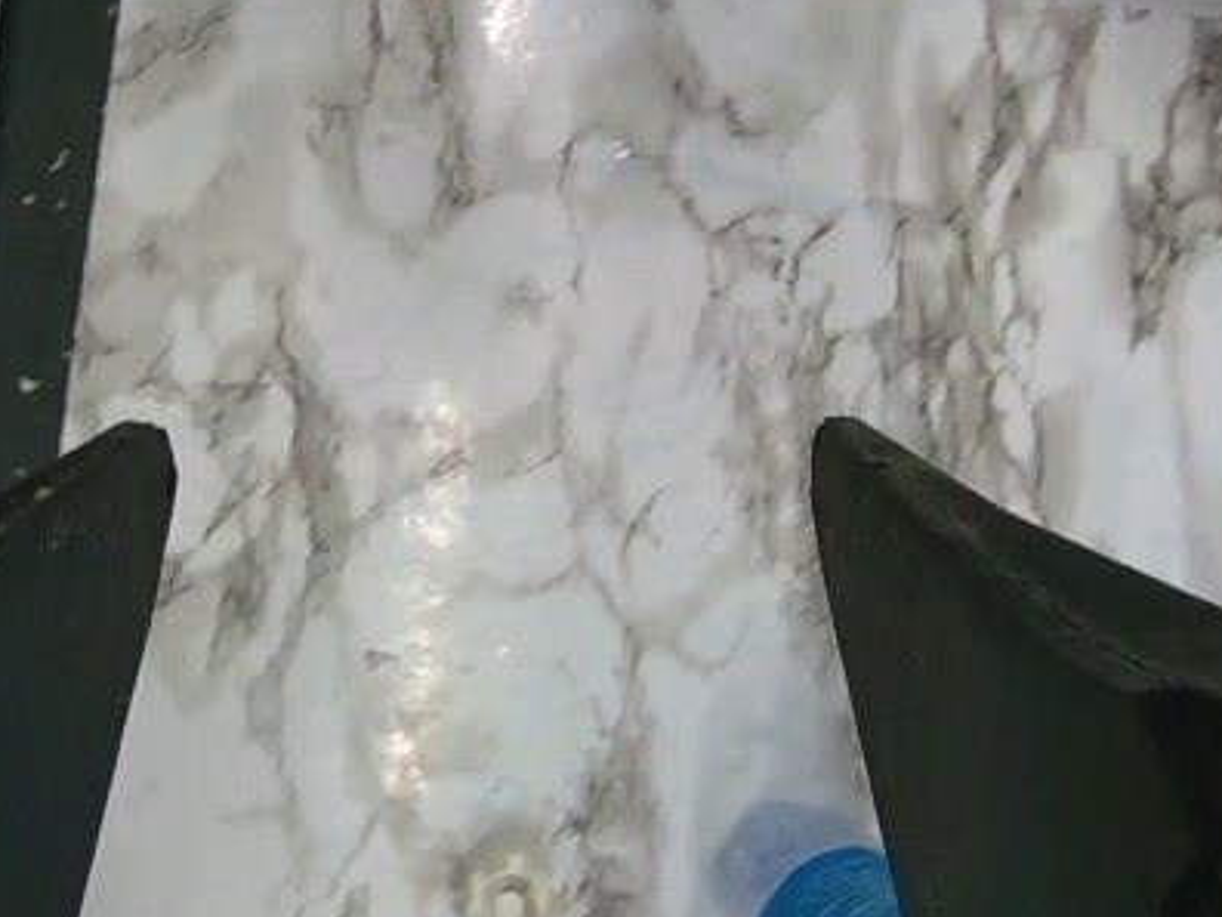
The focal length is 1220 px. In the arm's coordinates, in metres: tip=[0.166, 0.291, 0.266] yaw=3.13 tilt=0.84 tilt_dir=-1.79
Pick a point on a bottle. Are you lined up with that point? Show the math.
Bottle: at (806, 890)
Where the gripper would land if it went straight down: (343, 307)
Gap right in the image ≈ 0.139 m
Gap up in the image ≈ -0.185 m
Image right, in the arm's axes = (cos(yaw), sin(yaw)) = (cos(3.13), sin(3.13)) = (-1.000, 0.012)
Image up, in the arm's axes = (-sin(yaw), cos(yaw)) = (-0.012, -1.000)
Move = gap right × image right + gap up × image up = 0.139 × (-1.000, 0.012) + (-0.185) × (-0.012, -1.000) = (-0.137, 0.187) m
New position = tip + move = (0.166, 0.291) + (-0.137, 0.187) = (0.029, 0.478) m
Length of the move = √((-0.137)² + 0.187²) = 0.232 m
Lined up (within 0.02 m)? 0.232 ≥ 0.02, so no
